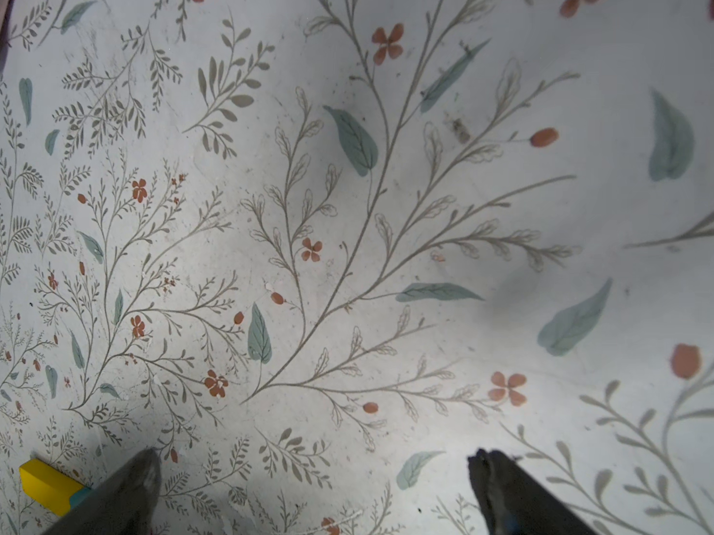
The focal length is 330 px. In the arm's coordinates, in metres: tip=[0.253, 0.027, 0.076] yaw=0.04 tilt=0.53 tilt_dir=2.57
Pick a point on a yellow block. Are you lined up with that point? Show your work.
Yellow block: pixel (49, 486)
Where the gripper would land: (391, 373)
Error right in the picture ~ -0.323 m
Error up in the picture ~ -0.168 m
Picture right, in the arm's axes = (cos(yaw), sin(yaw)) = (cos(0.04), sin(0.04)) = (0.999, 0.040)
Picture up, in the arm's axes = (-sin(yaw), cos(yaw)) = (-0.040, 0.999)
Move = error right * picture right + error up * picture up = -0.323 * (0.999, 0.040) + (-0.168) * (-0.040, 0.999) = (-0.316, -0.181) m
New position = tip + move = (0.253, 0.027) + (-0.316, -0.181) = (-0.063, -0.154) m
Distance to move = sqrt((-0.316)**2 + (-0.181)**2) = 0.364 m
Lined up (within 0.02 m)? 0.364 >= 0.02, so no
